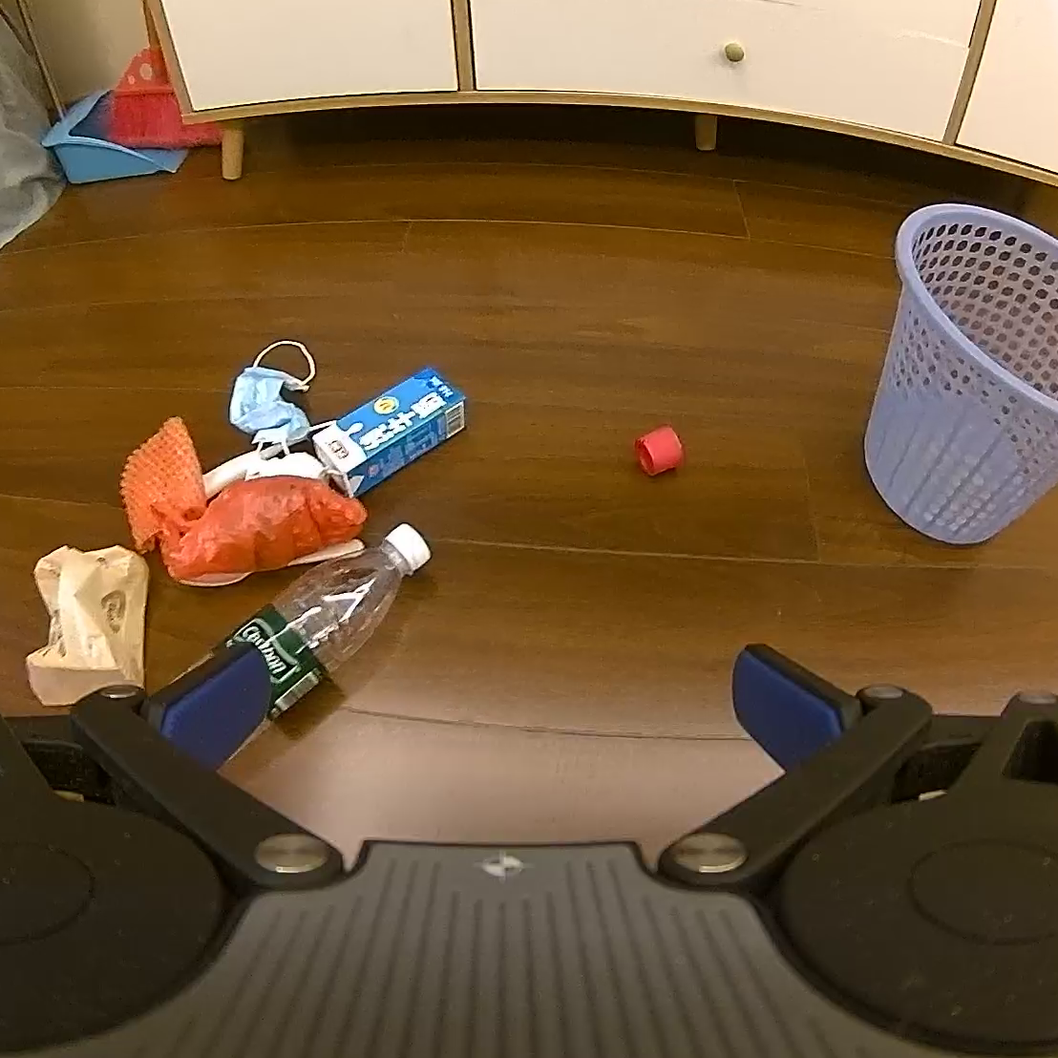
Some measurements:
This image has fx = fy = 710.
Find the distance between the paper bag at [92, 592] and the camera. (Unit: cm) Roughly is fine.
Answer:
46 centimetres.
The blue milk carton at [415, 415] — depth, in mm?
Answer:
569 millimetres.
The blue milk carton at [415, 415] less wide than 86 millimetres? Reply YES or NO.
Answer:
YES.
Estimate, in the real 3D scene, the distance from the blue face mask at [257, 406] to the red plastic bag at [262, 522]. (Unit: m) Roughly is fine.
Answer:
0.15 metres.
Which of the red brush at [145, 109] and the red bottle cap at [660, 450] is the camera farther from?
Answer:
The red brush.
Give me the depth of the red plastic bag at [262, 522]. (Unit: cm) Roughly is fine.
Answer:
49 centimetres.
